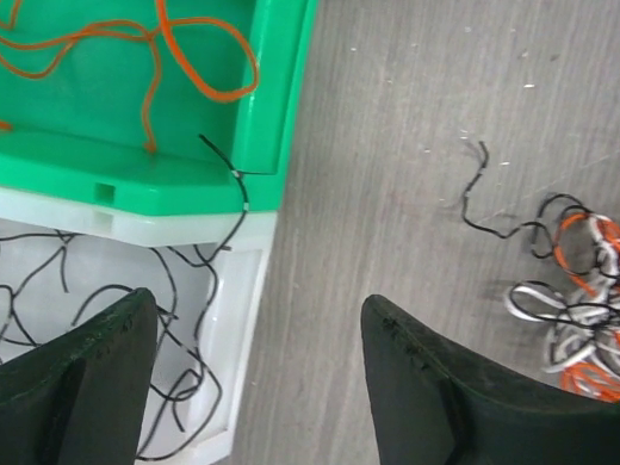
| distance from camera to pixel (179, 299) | 25.4 cm |
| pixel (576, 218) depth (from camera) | 24.7 cm |
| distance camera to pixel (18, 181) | 16.1 cm |
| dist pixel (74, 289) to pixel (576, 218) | 24.4 cm |
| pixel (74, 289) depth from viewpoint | 25.1 cm |
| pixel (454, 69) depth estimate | 23.3 cm |
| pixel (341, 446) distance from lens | 27.7 cm |
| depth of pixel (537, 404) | 7.1 cm |
